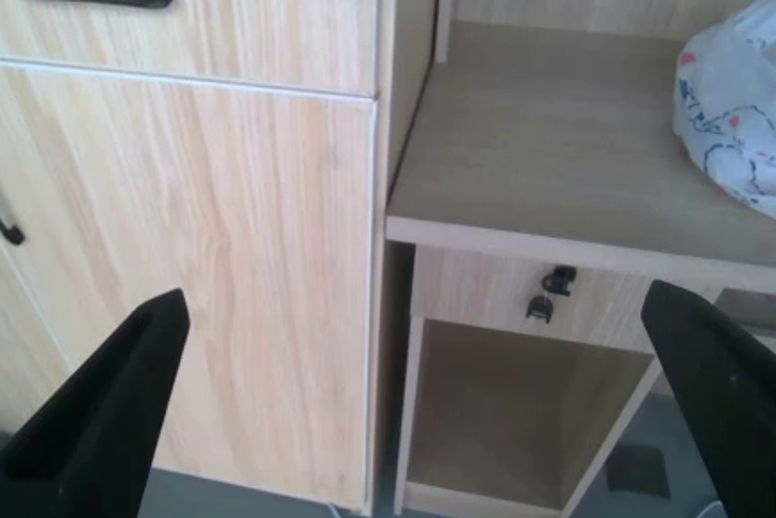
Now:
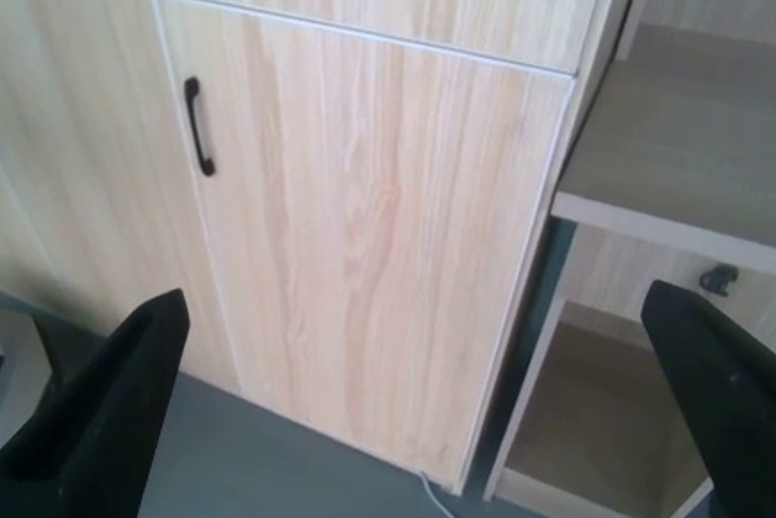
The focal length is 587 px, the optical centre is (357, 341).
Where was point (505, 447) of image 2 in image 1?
[403, 463]
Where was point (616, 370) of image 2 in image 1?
[500, 359]
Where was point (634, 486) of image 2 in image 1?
[533, 473]
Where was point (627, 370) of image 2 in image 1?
[510, 357]
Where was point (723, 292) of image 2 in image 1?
[565, 291]
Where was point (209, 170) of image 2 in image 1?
[17, 238]
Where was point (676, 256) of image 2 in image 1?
[516, 264]
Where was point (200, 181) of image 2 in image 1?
[11, 251]
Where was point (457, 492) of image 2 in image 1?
[367, 513]
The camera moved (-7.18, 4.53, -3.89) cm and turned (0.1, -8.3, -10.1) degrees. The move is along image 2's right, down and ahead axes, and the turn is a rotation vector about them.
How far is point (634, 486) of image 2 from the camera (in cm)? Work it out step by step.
In image 1: (533, 473)
Lens distortion: small
Corrected for the turn = (533, 473) rotated by (-0.1, 8.3, 10.1) degrees = (602, 519)
Parallax in y = 519 - 486 = 33 px
Pixels from centre = 519 - 341 = 178 px
Depth = (focal length × move down - pixels from centre × move ahead) / parallax = (587 × 4.53 - 178 × (-3.89)) / 33 = (2659.11 - (-692.42)) / 33 = 3351.53 / 33 = 101.6 cm
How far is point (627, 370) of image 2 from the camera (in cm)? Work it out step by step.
In image 1: (510, 357)
Lens distortion: small
Corrected for the turn = (510, 357) rotated by (-0.1, 8.3, 10.1) degrees = (599, 394)
Parallax in x = 599 - 627 = -28 px
Pixels from centre = 599 - 357 = 242 px
Depth = (focal length × move right - pixels from centre × move ahead) / parallax = (587 × (-7.18) - 242 × (-3.89)) / (-28) = (-4214.66 - (-941.38)) / (-28) = -3273.28 / (-28) = 116.9 cm
